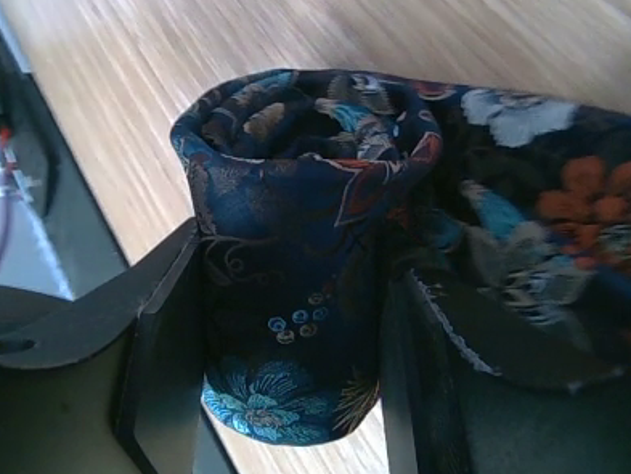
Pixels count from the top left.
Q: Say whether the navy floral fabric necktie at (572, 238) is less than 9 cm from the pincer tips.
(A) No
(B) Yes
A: B
